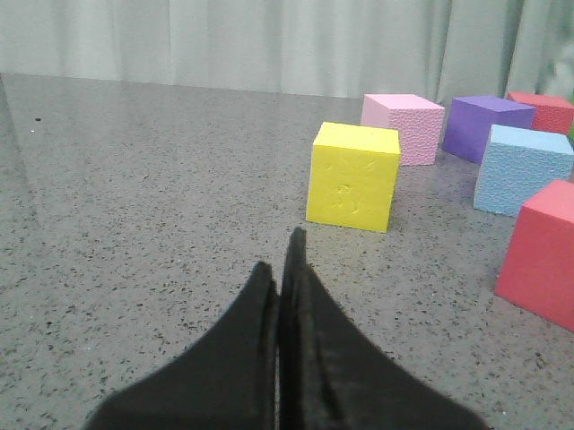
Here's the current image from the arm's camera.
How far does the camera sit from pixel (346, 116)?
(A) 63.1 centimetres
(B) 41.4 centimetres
A
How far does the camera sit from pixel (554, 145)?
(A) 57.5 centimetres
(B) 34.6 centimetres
B
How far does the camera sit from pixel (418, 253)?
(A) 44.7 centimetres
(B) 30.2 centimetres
B
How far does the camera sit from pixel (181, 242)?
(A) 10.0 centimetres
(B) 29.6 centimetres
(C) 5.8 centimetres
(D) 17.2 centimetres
B
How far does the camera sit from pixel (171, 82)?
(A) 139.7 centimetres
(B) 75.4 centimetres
B
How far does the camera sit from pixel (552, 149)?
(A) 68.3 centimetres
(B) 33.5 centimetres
B
